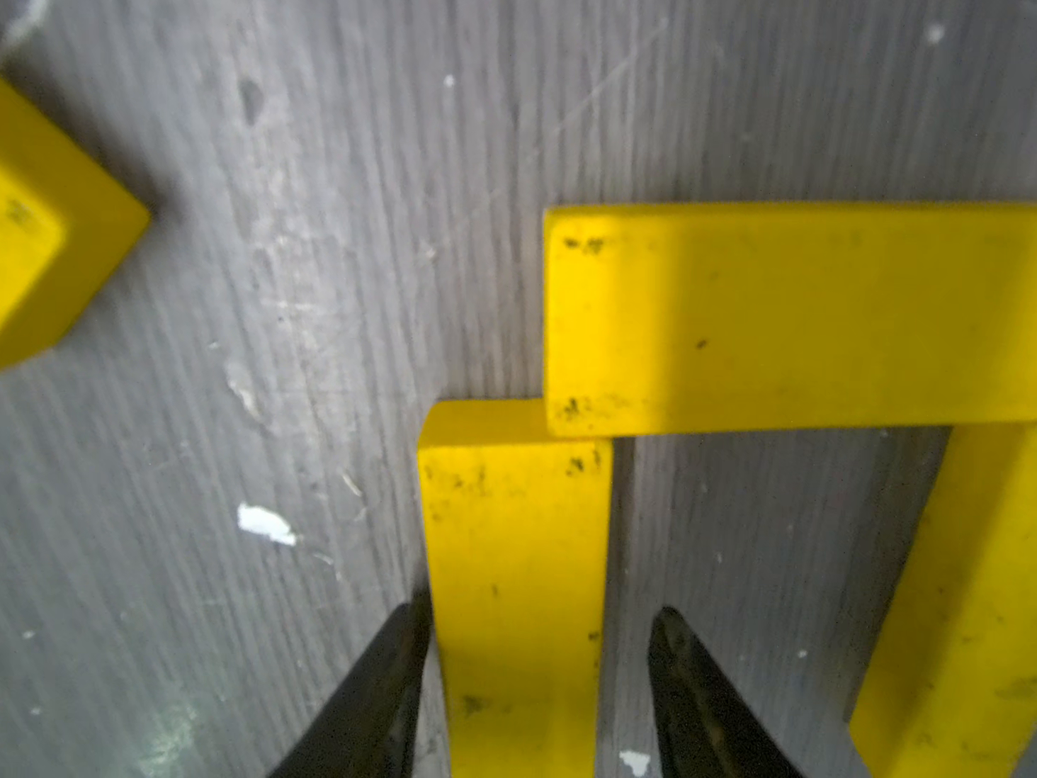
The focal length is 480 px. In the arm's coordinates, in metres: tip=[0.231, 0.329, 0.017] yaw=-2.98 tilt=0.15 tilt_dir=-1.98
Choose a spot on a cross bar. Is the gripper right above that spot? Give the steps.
Cross bar: at (854, 319)
Spot straight below the gripper: (561, 627)
Offset right in the picture ≈ 0.038 m
Offset up in the picture ≈ 0.063 m
Picture right, in the arm's axes = (cos(yaw), sin(yaw)) = (cos(-2.98), sin(-2.98)) = (-0.987, -0.161)
Picture up, in the arm's axes = (-sin(yaw), cos(yaw)) = (0.161, -0.987)
Move = offset right * picture right + offset up * picture up = 0.038 * (-0.987, -0.161) + 0.063 * (0.161, -0.987) = (-0.027, -0.068) m
New position = tip + move = (0.231, 0.329) + (-0.027, -0.068) = (0.204, 0.261) m
Length of the move = sqrt((-0.027)^2 + (-0.068)^2) = 0.073 m
Lined up (within 0.02 m)? 0.073 >= 0.02, so no
